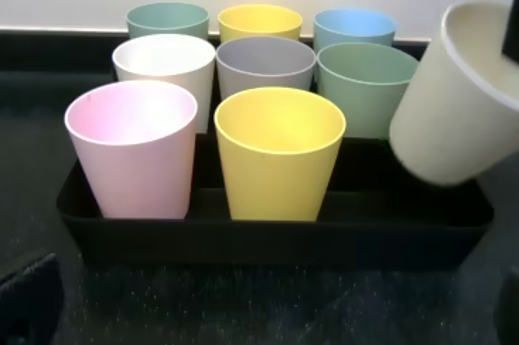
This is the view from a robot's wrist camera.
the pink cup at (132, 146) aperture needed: 0.07 metres
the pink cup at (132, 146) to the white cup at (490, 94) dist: 0.17 metres
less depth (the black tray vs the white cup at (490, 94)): the white cup
